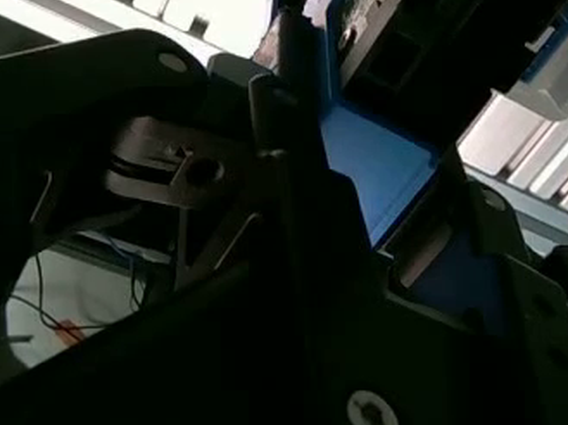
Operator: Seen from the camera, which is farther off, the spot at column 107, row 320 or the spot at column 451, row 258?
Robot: the spot at column 107, row 320
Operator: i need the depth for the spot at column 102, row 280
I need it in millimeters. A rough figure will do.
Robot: roughly 1417 mm
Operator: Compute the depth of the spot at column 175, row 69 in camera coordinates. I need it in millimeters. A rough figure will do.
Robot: roughly 107 mm
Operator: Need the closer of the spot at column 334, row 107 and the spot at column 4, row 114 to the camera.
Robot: the spot at column 4, row 114
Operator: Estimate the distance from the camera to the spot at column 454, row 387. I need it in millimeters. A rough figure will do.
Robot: roughly 81 mm
